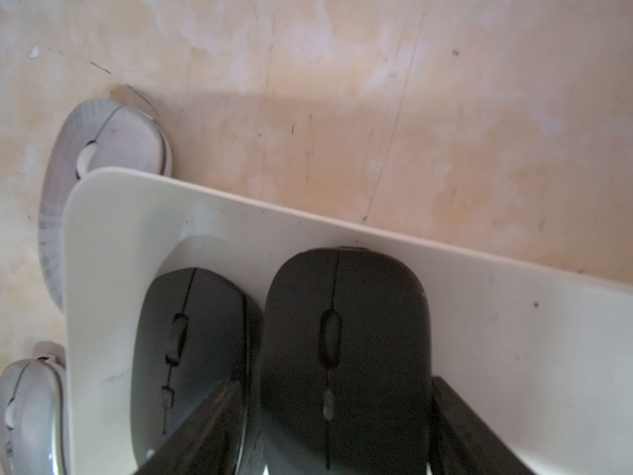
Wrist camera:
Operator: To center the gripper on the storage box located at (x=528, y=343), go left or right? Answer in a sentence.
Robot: The lateral correction needed for the storage box located at (x=528, y=343) is to the right.
